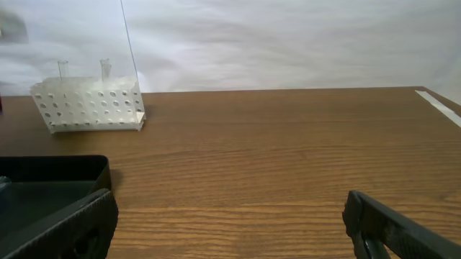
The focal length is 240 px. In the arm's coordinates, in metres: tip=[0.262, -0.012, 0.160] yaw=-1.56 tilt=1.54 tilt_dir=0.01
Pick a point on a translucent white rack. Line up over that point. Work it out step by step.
Translucent white rack: at (91, 104)
Where the gripper would land: below the image
Gap right in the image ≈ -0.268 m
Gap up in the image ≈ 0.334 m
Image right, in the arm's axes = (cos(yaw), sin(yaw)) = (cos(-1.56), sin(-1.56)) = (0.011, -1.000)
Image up, in the arm's axes = (-sin(yaw), cos(yaw)) = (1.000, 0.011)
Move = gap right × image right + gap up × image up = -0.268 × (0.011, -1.000) + 0.334 × (1.000, 0.011) = (0.331, 0.272) m
New position = tip + move = (0.262, -0.012) + (0.331, 0.272) = (0.593, 0.260) m
Length of the move = √(0.331² + 0.272²) = 0.428 m
Lined up already (within 0.02 m)? 0.428 ≥ 0.02, so no
